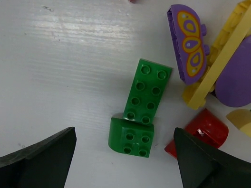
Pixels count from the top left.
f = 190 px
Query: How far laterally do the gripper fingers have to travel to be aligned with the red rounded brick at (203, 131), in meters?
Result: Estimate: 0.075 meters right.
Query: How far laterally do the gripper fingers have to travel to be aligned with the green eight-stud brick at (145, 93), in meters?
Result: Estimate: 0.019 meters right.
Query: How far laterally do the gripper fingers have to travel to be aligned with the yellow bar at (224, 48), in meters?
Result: Estimate: 0.079 meters right.
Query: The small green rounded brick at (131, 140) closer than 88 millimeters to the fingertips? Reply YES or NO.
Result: YES
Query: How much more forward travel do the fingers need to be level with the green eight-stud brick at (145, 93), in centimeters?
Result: Looks like 4.9 centimeters.
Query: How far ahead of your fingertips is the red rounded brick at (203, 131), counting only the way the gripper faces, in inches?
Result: 0.7 inches forward.
